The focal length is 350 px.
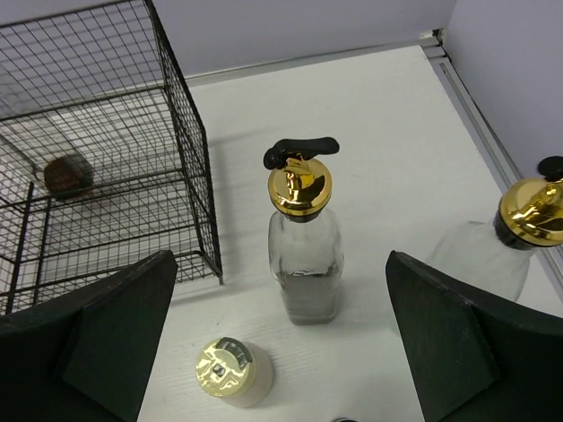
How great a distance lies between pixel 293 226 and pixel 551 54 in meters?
0.435

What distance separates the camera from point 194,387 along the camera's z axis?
0.384 m

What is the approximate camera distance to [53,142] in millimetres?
442

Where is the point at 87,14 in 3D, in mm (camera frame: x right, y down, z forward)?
(-282, -285, 503)

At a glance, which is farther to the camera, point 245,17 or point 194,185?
point 245,17

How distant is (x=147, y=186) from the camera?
46.8 centimetres

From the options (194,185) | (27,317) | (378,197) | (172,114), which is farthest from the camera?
(378,197)

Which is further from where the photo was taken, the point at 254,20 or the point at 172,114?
the point at 254,20

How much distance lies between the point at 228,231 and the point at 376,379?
249 millimetres

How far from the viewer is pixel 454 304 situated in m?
0.090

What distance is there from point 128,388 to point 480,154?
20.50 inches

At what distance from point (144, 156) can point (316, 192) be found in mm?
425

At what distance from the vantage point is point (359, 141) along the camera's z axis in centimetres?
52.0

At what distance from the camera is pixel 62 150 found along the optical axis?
453 millimetres

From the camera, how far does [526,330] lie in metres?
0.065

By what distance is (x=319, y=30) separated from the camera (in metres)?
0.595

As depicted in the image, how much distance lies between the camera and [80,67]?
0.577 m

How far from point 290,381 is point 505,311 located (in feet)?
1.113

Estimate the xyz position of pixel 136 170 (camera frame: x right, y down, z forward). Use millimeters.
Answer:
(-218, -61, 527)

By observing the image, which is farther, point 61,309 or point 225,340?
point 225,340

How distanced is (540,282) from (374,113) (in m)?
0.312

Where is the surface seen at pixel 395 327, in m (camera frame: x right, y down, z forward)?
(0.128, 0.130, 0.394)

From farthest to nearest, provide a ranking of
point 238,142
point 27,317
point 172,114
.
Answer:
point 238,142 > point 172,114 > point 27,317
